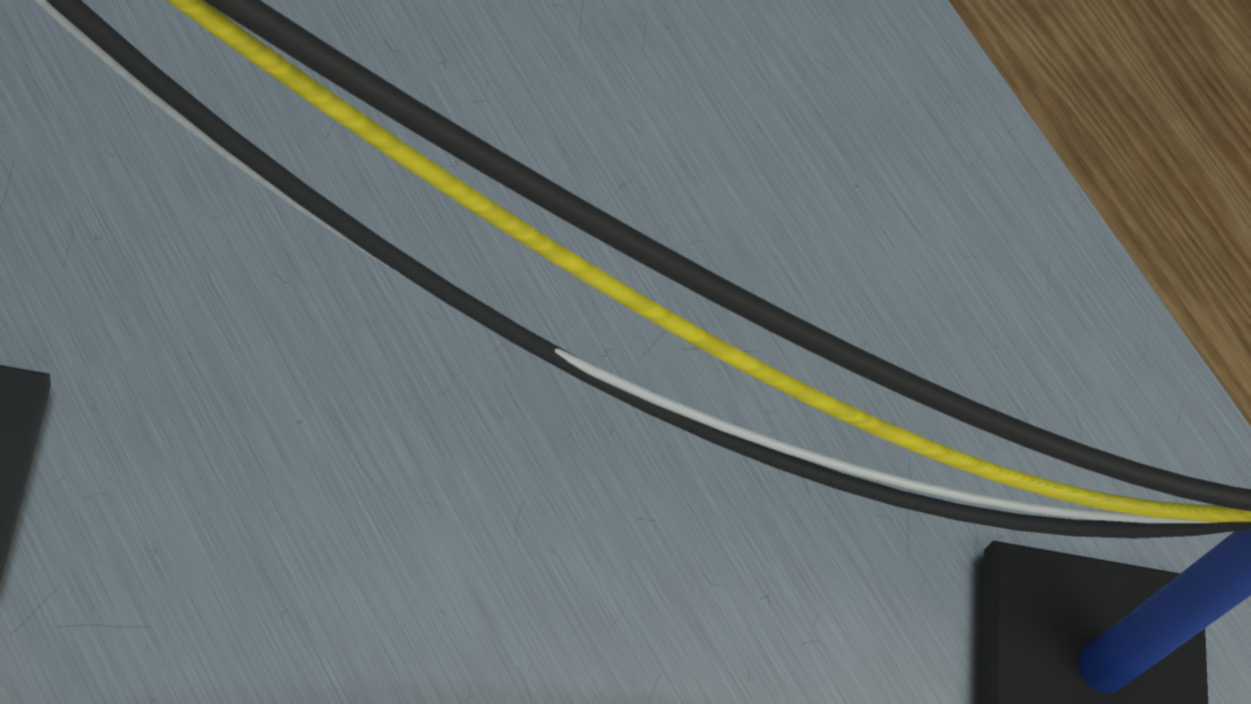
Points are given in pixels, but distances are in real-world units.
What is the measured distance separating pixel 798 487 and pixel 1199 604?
0.596ft

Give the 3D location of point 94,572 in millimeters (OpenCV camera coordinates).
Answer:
(-202, 84, 774)

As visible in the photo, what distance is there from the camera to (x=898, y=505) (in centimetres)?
70.1

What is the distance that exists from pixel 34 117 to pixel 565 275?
23.3cm

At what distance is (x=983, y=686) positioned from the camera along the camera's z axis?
826 mm

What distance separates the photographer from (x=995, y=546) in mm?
845

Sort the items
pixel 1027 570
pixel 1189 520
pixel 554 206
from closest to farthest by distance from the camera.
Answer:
1. pixel 554 206
2. pixel 1189 520
3. pixel 1027 570

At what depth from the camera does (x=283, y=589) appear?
78.7 centimetres

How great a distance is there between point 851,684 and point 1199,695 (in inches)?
5.70

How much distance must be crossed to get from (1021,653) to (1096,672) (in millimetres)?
30

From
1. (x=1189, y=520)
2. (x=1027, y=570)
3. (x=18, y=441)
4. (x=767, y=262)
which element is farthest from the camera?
(x=767, y=262)

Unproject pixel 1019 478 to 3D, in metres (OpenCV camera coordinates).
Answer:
(0.131, 0.042, 0.678)

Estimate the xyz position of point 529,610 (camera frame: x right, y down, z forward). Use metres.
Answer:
(-0.038, 0.102, 0.804)

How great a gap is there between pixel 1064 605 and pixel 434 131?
16.58 inches

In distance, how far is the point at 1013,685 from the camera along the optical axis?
2.680 feet

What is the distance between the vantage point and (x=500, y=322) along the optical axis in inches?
24.23

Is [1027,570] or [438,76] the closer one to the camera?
[1027,570]

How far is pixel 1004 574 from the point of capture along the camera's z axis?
83.9 centimetres

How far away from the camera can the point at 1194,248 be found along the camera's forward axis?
81.36 inches

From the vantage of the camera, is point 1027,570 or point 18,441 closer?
point 18,441

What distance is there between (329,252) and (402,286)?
34 millimetres

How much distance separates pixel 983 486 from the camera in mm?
873

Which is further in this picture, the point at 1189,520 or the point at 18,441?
the point at 18,441
